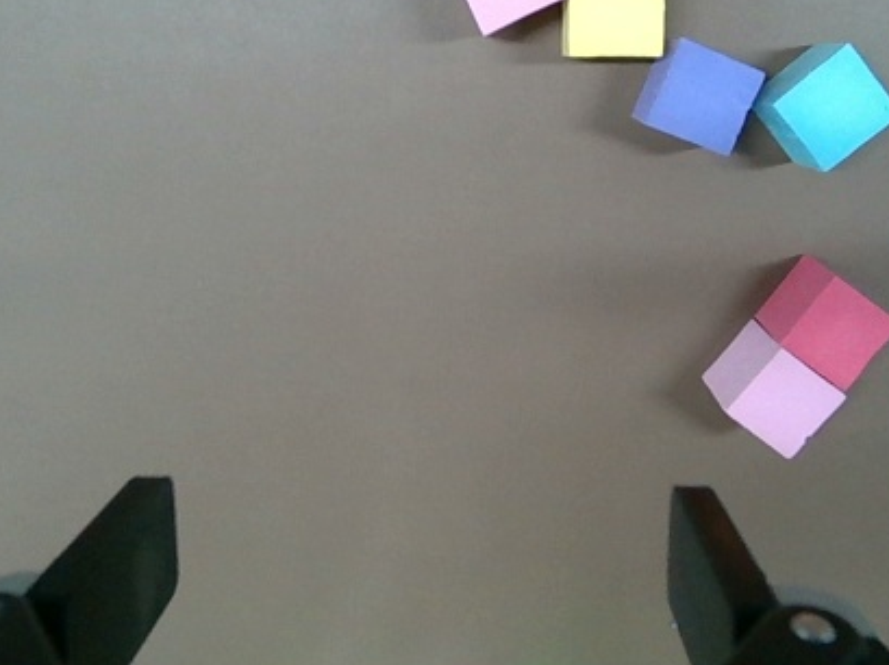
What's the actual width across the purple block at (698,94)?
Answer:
That'd be about 67 mm.
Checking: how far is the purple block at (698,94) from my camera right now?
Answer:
Depth: 538 mm.
